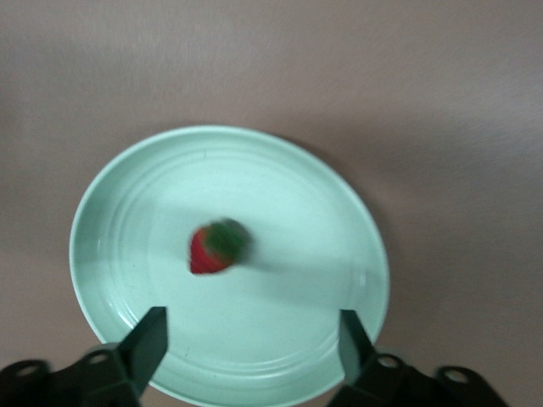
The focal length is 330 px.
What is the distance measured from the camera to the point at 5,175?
0.223 meters

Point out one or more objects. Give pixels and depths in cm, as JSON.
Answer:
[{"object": "plate", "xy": [119, 194], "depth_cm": 20.5}]

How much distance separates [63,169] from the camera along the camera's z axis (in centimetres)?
21.8

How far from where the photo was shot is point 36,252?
241 millimetres

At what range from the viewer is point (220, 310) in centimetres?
23.5

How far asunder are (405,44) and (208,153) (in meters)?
0.125

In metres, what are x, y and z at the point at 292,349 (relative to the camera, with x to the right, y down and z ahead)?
(0.013, 0.101, 0.233)

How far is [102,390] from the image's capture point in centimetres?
8.6

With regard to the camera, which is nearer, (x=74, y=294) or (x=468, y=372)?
(x=468, y=372)

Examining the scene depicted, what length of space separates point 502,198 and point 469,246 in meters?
0.035

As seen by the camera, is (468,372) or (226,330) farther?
(226,330)

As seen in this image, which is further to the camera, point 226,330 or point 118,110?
point 226,330

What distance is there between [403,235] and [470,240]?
4.1 cm

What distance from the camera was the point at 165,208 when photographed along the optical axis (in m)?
0.214

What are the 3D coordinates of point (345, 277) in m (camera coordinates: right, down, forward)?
(0.046, 0.046, 0.212)

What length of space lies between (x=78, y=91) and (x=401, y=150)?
199 mm

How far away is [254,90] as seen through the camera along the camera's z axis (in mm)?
190

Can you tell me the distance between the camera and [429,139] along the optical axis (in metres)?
0.189
